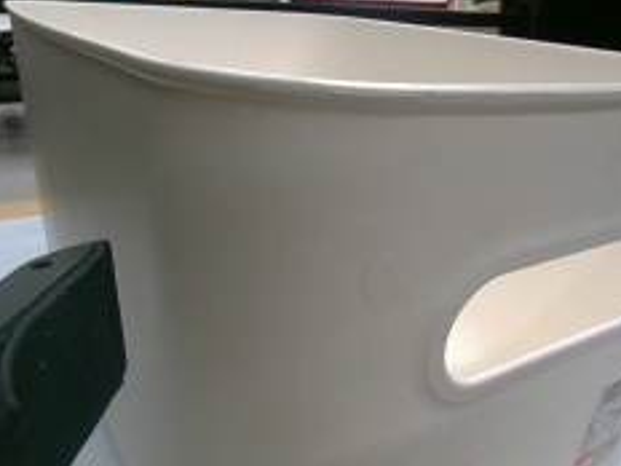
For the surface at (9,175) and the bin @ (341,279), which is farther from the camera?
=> The surface at (9,175)
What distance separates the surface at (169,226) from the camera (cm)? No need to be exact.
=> 11 cm
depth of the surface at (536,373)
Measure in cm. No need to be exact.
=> 14 cm
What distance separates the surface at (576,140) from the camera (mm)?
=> 113 mm
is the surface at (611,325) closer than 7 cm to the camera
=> No
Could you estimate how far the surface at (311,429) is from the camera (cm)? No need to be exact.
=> 11 cm
